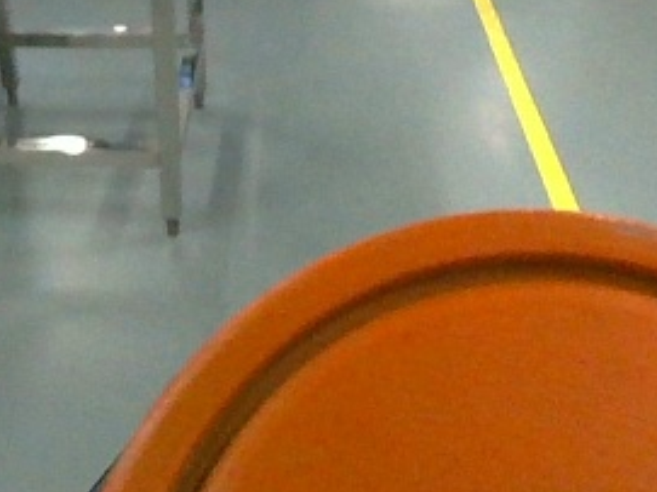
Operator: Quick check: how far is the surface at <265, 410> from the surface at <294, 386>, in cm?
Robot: 0.3 centimetres
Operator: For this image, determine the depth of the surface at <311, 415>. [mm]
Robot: 80 millimetres
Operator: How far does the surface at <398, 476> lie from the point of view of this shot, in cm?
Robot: 7.9 centimetres
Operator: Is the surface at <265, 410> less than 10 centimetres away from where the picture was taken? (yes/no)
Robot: yes
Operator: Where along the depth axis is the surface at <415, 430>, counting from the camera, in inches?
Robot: 3.1 inches
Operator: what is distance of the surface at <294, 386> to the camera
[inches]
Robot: 3.2 inches
